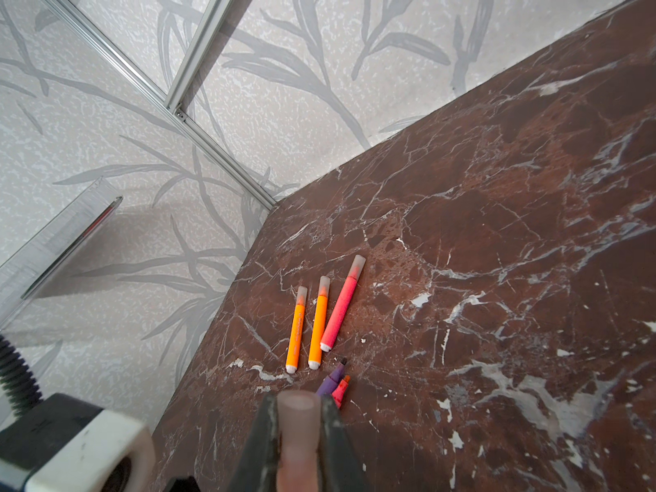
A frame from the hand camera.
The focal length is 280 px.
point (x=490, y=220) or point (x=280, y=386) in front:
Point (x=490, y=220).
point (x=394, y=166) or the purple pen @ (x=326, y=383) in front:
The purple pen @ (x=326, y=383).
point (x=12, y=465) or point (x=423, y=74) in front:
Point (x=12, y=465).
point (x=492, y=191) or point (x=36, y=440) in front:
Point (x=36, y=440).
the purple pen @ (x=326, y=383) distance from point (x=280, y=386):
9.8 cm.
